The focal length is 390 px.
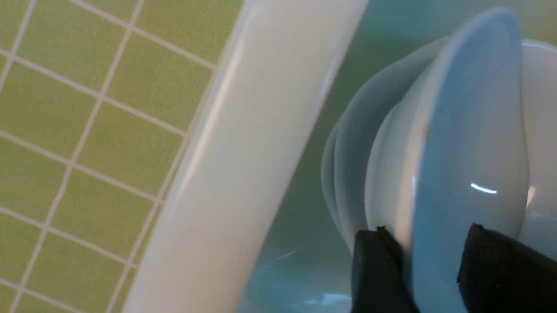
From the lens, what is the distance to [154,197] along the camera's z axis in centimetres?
20.9

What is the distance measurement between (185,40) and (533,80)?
0.544 ft

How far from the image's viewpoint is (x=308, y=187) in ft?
0.692

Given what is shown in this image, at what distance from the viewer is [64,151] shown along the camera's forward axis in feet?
0.666

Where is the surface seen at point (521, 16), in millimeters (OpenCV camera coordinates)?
(123, -74, 201)

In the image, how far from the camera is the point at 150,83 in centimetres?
19.9

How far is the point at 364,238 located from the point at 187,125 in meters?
0.125

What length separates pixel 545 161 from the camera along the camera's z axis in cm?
19.4

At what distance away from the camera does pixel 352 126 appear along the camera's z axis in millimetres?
190

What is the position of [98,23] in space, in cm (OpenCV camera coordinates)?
(-8.9, -6.8, 19.4)

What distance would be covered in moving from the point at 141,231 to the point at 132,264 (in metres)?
0.021

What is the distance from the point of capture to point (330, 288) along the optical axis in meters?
0.224

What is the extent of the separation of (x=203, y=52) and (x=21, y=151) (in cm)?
10.6

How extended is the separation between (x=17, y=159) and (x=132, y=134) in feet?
0.200

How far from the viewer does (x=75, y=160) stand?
20.4cm

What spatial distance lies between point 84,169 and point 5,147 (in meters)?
0.041

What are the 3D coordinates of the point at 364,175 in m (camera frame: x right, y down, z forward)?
(0.041, 0.007, 0.193)

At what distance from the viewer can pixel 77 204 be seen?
0.686 ft
